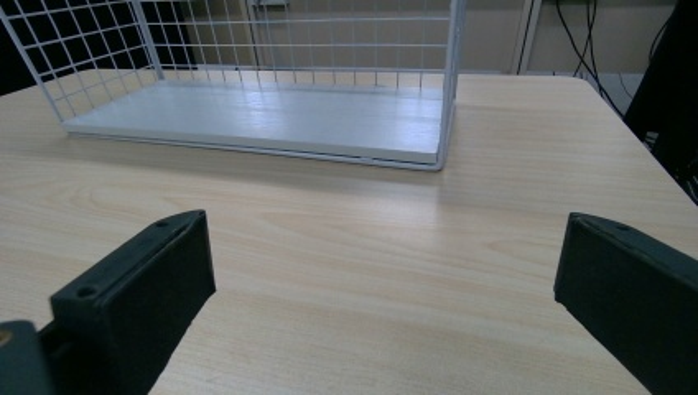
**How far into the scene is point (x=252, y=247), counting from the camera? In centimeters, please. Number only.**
22

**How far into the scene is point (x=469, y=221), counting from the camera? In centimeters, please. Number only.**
23

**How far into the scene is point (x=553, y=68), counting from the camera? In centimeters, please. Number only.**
143

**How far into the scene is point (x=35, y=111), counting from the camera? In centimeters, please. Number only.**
46

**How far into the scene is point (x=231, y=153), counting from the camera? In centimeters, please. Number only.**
33

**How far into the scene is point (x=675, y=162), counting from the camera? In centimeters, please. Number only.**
108

